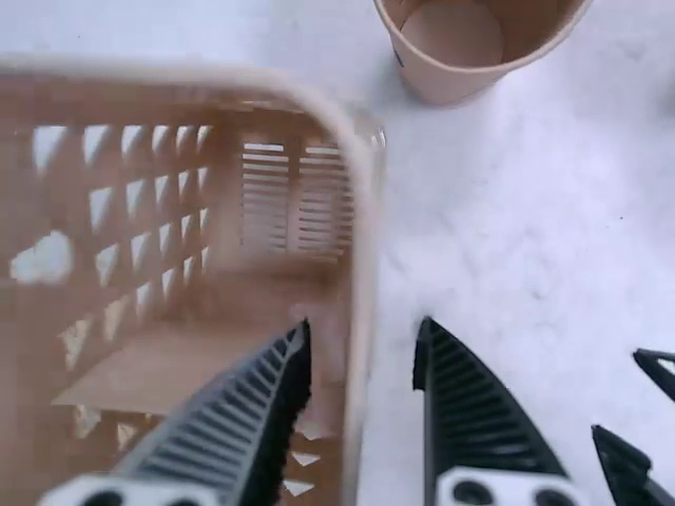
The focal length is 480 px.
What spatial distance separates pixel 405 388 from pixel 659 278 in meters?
0.134

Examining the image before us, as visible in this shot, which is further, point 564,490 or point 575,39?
point 575,39

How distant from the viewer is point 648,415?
0.243 metres

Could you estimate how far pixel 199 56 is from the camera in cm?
22.4

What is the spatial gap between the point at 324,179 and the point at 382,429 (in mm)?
132

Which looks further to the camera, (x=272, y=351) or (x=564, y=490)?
(x=272, y=351)

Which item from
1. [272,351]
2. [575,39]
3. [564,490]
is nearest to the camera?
[564,490]

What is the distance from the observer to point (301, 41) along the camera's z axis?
220 mm

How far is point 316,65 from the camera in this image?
0.222 m

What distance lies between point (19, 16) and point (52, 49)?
0.073 ft

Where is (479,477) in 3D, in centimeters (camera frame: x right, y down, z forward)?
(2.4, 3.6, 7.7)

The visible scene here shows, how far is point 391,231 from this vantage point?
9.20 inches

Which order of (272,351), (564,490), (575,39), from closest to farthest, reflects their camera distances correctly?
(564,490) → (272,351) → (575,39)

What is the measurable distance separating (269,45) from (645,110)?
0.572ft

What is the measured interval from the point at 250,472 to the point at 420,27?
19.7cm

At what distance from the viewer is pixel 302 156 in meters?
0.227

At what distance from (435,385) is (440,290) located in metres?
0.133

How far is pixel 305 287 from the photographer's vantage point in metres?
0.238

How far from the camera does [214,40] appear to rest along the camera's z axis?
22.3 centimetres

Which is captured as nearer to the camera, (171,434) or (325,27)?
(171,434)

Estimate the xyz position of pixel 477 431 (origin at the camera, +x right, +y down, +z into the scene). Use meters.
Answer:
(0.029, 0.035, 0.092)

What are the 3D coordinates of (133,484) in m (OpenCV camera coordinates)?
(-0.031, 0.037, 0.076)

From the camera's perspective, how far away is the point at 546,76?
0.218 meters
